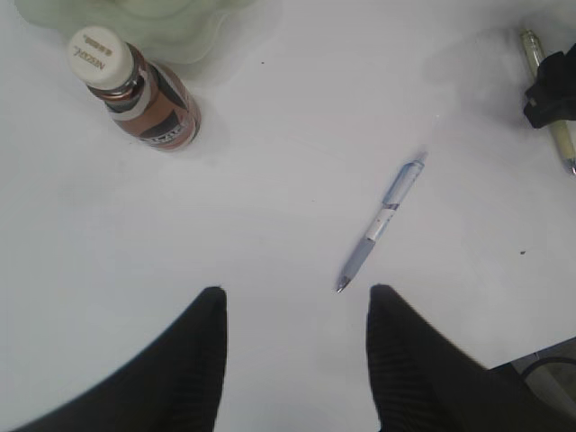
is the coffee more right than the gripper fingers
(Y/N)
N.
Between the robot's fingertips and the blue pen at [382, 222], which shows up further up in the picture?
The blue pen at [382, 222] is further up in the picture.
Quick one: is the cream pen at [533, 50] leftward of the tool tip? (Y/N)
N.
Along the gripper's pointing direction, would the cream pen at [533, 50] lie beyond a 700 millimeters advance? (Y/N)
N.
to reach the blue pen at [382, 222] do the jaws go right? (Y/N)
Y.
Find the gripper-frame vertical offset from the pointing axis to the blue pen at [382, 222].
In the gripper's frame, the vertical correction needed to align with the blue pen at [382, 222] is 87 millimeters down.
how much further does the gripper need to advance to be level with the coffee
Around 197 millimeters to go.
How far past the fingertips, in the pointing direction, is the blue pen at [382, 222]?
Approximately 262 millimeters.
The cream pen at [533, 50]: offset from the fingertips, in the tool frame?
It's 221 millimeters right, 55 millimeters up and 337 millimeters forward.
